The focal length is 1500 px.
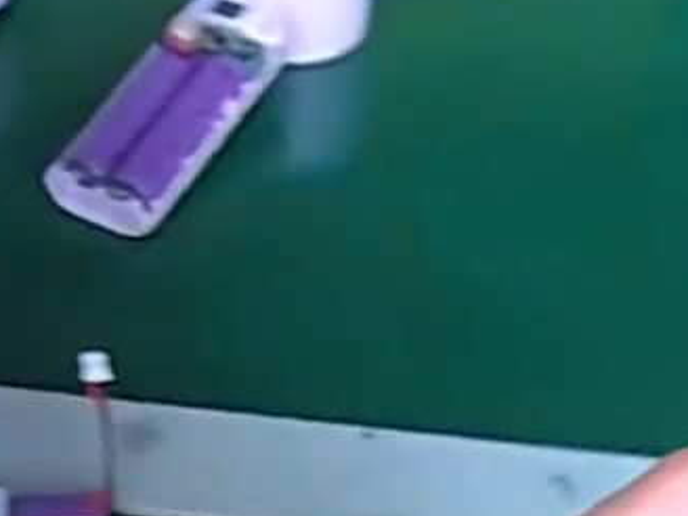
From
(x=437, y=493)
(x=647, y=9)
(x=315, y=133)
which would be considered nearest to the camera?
(x=437, y=493)

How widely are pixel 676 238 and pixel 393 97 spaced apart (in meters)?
0.188

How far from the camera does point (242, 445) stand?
17.34 inches

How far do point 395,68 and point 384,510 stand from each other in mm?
522

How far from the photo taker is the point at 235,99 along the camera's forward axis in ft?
1.737

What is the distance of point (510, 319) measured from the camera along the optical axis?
0.938 meters

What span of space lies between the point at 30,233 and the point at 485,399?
420 millimetres

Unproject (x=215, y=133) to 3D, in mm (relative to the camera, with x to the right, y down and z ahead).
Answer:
(-45, -43, 521)

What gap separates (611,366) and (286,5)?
45.1 cm

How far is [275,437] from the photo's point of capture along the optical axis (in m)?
0.444

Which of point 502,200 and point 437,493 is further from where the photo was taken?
point 502,200

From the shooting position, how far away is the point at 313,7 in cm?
55.9

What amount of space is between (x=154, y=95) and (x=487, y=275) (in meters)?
0.446

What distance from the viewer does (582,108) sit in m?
0.916

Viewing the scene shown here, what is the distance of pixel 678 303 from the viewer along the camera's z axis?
3.029 feet

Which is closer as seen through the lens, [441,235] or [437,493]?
[437,493]

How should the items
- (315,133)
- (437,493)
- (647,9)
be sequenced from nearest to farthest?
(437,493)
(315,133)
(647,9)

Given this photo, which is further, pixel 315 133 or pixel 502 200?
pixel 502 200

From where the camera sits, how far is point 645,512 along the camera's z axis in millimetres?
268

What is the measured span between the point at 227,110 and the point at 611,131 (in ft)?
1.440

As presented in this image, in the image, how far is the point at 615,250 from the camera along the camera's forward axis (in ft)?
3.046

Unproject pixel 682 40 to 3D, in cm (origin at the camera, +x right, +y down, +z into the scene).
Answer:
(19.4, -12.4, 89.5)

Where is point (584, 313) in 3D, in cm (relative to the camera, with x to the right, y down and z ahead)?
(14.7, 3.5, 93.5)
